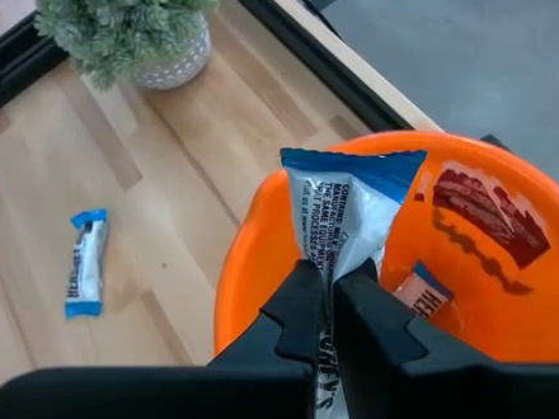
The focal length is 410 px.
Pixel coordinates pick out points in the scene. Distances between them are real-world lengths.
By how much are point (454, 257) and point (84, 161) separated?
1.168 ft

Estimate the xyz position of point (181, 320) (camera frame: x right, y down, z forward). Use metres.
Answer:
(-0.079, 0.090, 0.337)

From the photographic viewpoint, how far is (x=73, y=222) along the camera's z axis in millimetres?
378

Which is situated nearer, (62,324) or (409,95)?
(62,324)

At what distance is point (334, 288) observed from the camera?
0.304 feet

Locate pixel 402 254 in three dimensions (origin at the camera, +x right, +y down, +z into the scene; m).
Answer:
(0.084, 0.031, 0.278)

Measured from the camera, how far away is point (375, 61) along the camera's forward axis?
1363mm

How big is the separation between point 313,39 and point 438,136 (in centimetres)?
22.9

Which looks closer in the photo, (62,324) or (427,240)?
(427,240)

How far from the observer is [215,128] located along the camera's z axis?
395 mm

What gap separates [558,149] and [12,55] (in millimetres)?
1254

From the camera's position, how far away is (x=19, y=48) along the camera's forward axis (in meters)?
0.492

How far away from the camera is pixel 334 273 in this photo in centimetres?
9.5

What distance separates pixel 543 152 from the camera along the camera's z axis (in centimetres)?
112.3

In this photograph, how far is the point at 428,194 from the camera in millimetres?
230

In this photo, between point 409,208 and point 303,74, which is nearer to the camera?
point 409,208

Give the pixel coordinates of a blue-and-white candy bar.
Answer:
(338, 212)

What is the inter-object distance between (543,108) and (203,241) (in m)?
1.203
